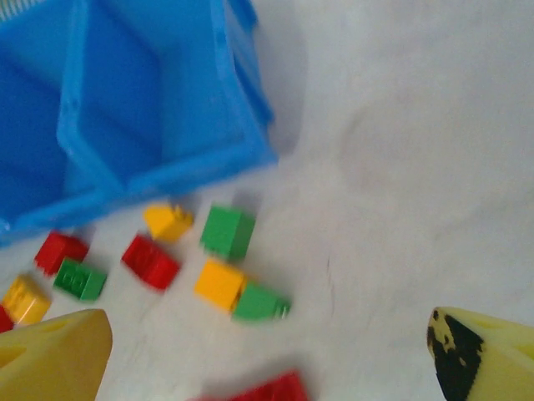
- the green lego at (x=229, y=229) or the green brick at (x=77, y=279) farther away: the green brick
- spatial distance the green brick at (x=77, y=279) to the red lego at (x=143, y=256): 3.4 inches
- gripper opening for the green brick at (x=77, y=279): 1.3 inches
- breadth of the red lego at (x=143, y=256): 1.3 inches
